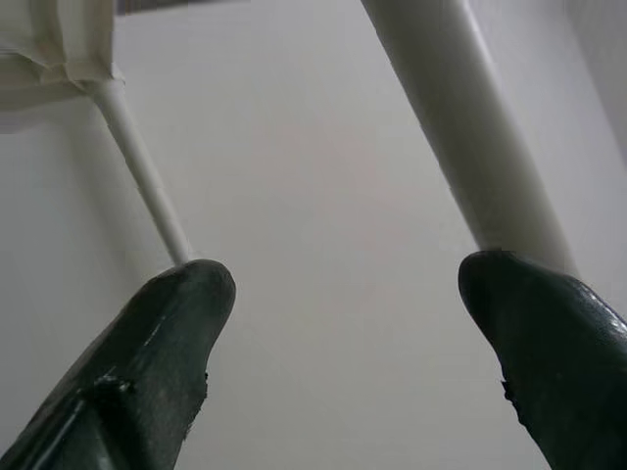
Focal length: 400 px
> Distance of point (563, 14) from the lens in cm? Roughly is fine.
Around 91 cm
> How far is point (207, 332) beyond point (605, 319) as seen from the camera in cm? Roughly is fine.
Around 2 cm
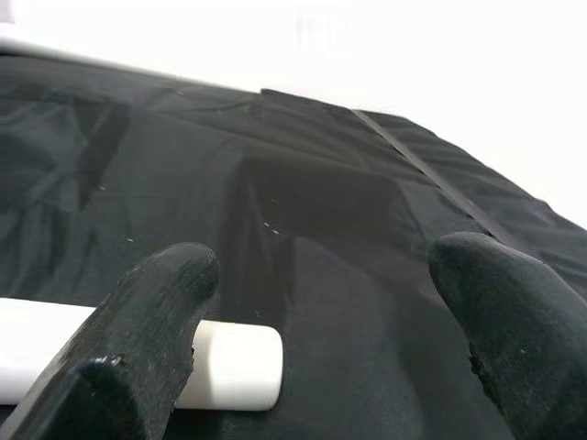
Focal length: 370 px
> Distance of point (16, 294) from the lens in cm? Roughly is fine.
Around 14 cm
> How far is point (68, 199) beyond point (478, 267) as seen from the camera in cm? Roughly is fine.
Around 13 cm
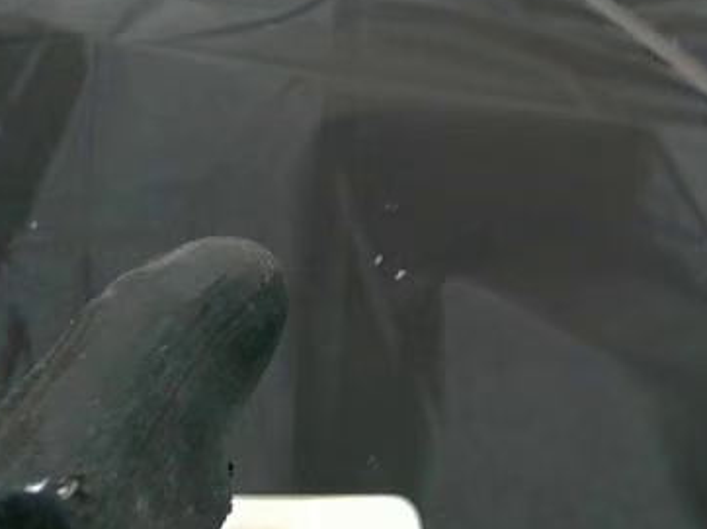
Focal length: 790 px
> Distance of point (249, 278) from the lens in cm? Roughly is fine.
Around 9 cm
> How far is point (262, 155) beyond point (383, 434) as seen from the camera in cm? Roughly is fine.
Around 12 cm
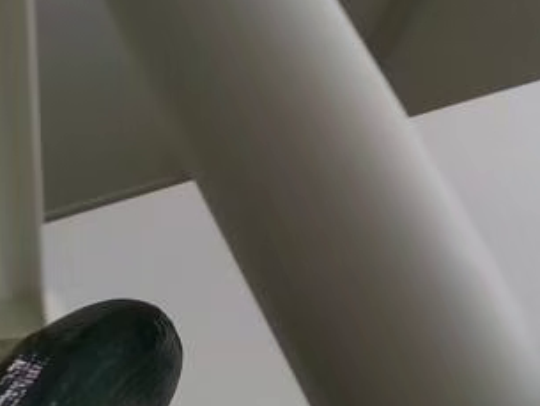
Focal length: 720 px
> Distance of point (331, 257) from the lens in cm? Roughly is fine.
Around 8 cm
